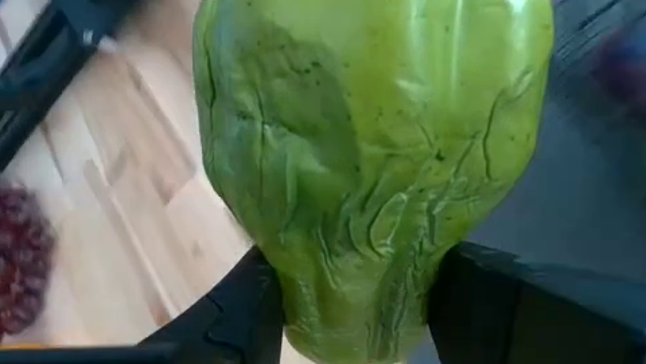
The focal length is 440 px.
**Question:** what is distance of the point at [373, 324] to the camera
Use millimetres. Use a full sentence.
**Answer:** In camera coordinates, the point at [373, 324] has a depth of 89 mm.

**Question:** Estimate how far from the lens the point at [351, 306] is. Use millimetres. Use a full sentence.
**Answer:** The z-distance from the camera to the point at [351, 306] is 85 mm.

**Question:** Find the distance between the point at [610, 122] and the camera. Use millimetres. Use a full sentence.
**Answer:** From the lens, the point at [610, 122] is about 222 mm away.

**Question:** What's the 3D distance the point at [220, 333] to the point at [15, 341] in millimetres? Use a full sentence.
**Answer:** The straight-line distance between the point at [220, 333] and the point at [15, 341] is 436 mm.

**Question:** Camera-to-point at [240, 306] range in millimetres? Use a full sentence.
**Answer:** The distance between the camera and the point at [240, 306] comes out to 69 mm.

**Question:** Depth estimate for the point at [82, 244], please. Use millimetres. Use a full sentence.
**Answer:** The point at [82, 244] has a depth from the camera of 379 mm.

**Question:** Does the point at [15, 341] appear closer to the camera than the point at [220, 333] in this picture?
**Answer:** No.

